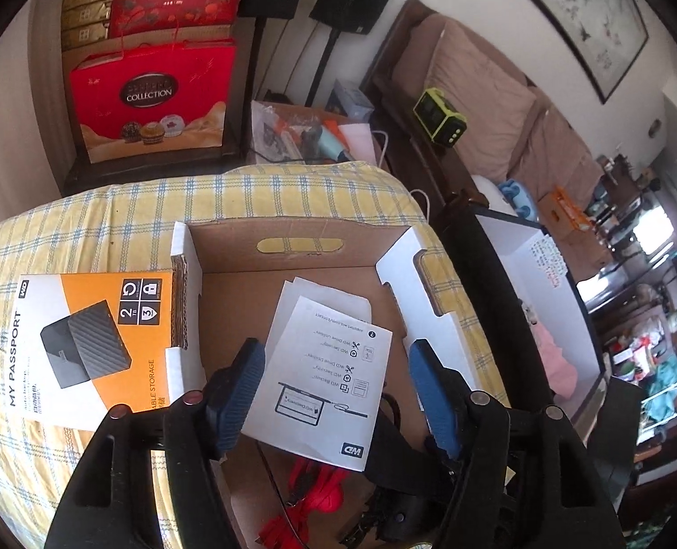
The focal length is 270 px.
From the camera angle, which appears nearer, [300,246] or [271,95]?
[300,246]

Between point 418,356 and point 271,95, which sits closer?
point 418,356

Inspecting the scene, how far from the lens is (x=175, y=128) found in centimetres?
43.7

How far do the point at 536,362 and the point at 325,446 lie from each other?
25.6 centimetres

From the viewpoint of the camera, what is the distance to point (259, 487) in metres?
0.137

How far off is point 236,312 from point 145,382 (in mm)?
90

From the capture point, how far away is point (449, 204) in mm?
483

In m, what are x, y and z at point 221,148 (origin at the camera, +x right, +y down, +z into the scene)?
(-0.260, -0.281, 0.527)

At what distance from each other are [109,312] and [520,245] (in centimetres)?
66.6

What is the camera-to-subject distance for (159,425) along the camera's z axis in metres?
0.063

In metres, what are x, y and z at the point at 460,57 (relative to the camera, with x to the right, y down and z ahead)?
(0.386, -0.683, 0.603)

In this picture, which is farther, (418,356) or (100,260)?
(100,260)

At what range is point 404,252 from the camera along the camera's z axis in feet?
0.742

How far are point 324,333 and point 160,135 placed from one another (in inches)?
21.43

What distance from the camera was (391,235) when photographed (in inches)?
8.88

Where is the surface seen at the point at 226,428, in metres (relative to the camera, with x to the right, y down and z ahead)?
(-0.033, 0.046, 0.068)

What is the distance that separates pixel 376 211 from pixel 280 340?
0.197 meters

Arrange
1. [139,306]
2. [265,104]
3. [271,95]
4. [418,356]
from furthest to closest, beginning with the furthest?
[271,95] > [265,104] > [139,306] > [418,356]

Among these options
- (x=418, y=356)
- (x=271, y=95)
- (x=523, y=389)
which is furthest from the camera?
(x=271, y=95)

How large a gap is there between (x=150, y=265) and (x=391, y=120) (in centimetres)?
71.2

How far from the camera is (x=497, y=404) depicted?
68mm

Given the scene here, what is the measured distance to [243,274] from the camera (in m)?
0.211

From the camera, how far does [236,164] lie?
0.548 meters
